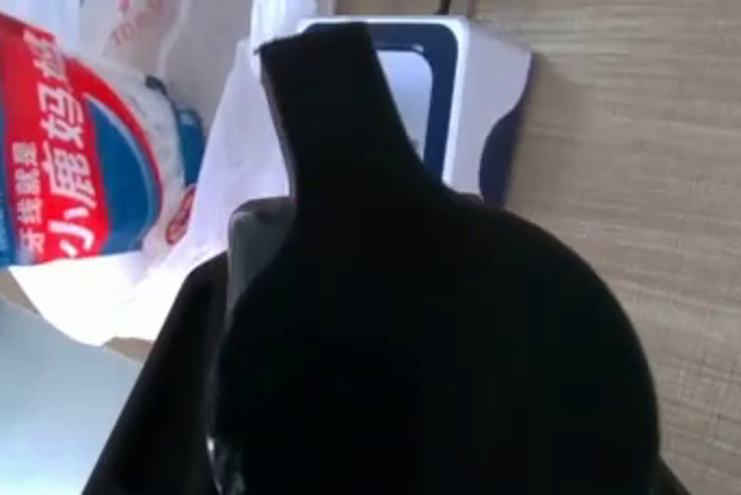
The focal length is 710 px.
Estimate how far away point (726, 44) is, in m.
0.279
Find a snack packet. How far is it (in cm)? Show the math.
Pixel: (55, 163)
Endpoints: (40, 30), (70, 259)
Apparent size = sqrt((70 - 40)^2 + (259 - 30)^2) = 231 px
Actual size ≈ 13.8 cm
Distance from the camera = focal length * actual size / apparent size = 710 * 13.8 / 231 = 42.4 cm
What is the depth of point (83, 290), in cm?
44.7
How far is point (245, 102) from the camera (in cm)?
38.5
